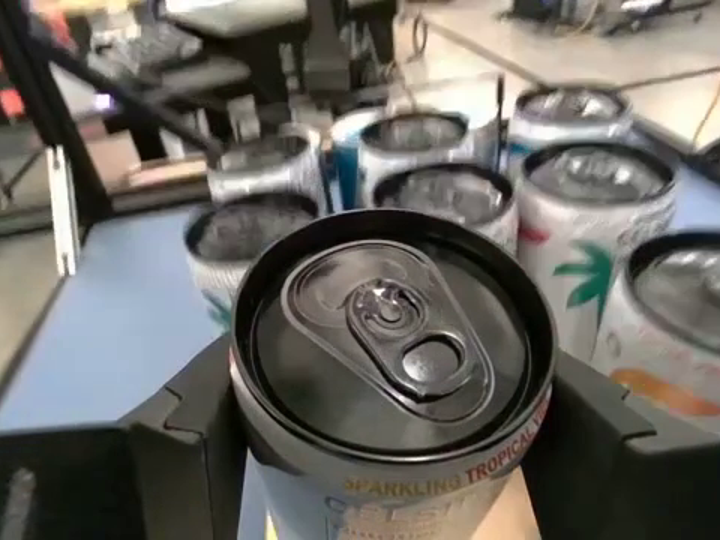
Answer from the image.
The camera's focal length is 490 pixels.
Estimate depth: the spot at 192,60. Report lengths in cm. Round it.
103 cm

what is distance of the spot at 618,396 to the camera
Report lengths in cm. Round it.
8 cm

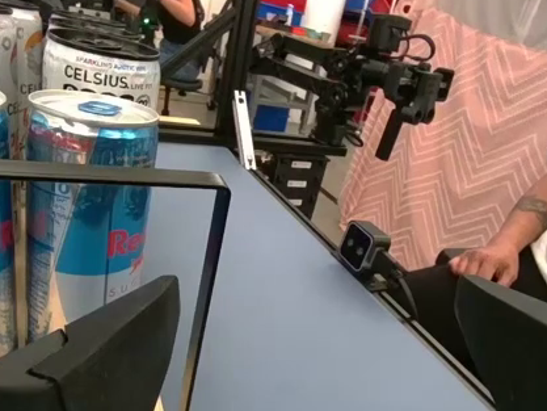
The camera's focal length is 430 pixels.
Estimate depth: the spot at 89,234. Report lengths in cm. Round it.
16 cm

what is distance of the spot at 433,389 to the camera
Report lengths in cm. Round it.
32 cm

